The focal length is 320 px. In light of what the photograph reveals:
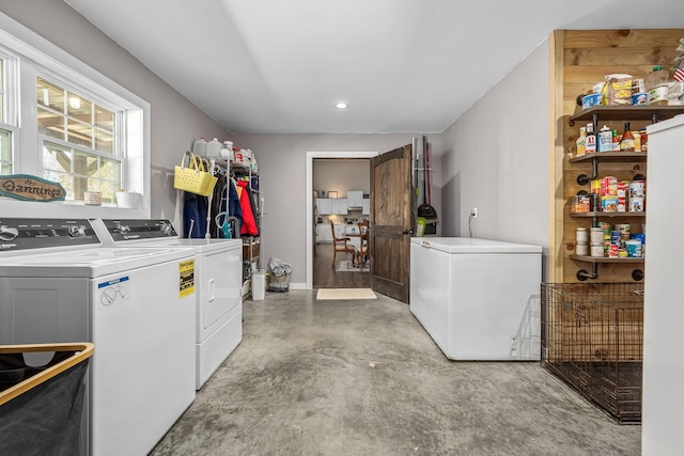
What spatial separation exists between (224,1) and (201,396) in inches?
88.7

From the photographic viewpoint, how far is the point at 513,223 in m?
2.67

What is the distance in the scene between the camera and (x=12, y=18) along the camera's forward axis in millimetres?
1533

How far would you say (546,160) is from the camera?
2219 mm

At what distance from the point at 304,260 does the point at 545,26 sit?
364 centimetres

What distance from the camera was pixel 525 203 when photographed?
2486 mm

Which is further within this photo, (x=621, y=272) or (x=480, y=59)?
(x=480, y=59)

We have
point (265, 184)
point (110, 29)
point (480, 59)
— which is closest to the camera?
point (110, 29)

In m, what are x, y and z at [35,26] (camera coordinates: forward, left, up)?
(1.66, 1.61, 1.06)

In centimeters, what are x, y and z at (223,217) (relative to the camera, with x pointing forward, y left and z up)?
(352, 132, 12)

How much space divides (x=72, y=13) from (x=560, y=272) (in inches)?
137

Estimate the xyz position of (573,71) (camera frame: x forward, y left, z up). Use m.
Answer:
(2.16, -1.58, 1.07)

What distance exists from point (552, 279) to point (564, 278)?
3.5 inches

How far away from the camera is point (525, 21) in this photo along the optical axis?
79.7 inches

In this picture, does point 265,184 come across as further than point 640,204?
Yes

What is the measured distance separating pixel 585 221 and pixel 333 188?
8496 millimetres

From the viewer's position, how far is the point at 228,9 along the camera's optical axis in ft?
6.15

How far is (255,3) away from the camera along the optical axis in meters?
1.83

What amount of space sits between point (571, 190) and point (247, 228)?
10.4ft

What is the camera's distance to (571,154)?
215cm

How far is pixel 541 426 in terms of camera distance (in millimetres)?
1530

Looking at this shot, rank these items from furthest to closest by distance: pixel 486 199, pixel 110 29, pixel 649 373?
pixel 486 199 → pixel 110 29 → pixel 649 373

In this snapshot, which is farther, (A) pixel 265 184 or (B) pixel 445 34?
(A) pixel 265 184
